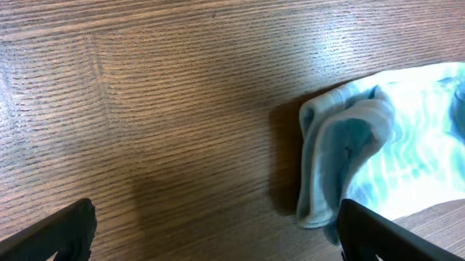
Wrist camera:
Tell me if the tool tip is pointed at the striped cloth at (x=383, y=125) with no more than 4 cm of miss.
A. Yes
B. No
B
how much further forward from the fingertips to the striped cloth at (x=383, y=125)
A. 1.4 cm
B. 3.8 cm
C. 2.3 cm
B
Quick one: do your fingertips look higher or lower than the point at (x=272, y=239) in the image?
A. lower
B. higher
B
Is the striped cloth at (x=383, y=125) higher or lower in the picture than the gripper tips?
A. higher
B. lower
A
